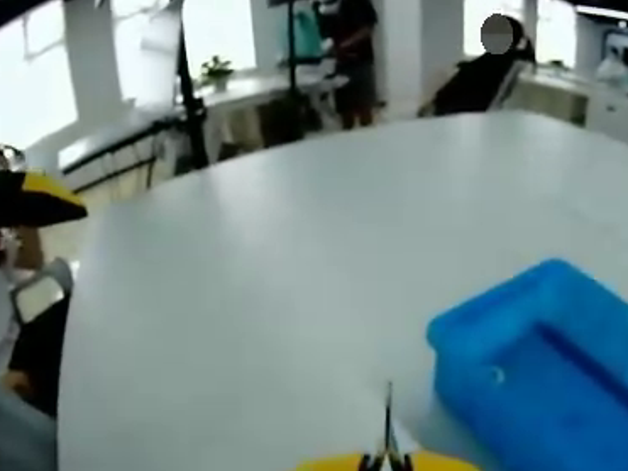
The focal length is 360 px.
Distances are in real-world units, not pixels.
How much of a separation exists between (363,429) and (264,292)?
159mm

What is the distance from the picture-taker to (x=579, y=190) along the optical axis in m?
0.43

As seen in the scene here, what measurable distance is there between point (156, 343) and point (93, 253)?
257mm

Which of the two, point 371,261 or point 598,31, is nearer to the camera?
point 371,261

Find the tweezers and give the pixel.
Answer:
(388, 429)

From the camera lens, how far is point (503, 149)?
0.60m

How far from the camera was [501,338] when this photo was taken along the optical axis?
20.9 centimetres

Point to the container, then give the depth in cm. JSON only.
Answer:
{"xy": [579, 397], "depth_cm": 16.2}

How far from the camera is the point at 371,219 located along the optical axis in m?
0.40

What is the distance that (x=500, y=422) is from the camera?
0.14 metres

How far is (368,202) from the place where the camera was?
0.45 m

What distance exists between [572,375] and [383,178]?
0.38m

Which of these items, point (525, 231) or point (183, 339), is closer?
point (183, 339)

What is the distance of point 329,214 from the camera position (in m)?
0.43

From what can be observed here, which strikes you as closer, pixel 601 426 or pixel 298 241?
pixel 601 426

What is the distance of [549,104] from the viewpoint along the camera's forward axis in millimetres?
2723

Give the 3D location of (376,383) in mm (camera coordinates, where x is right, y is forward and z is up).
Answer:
(38, 213, -95)

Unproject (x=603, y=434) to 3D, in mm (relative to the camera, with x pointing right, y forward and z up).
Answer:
(166, 134, -116)

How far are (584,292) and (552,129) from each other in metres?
0.78
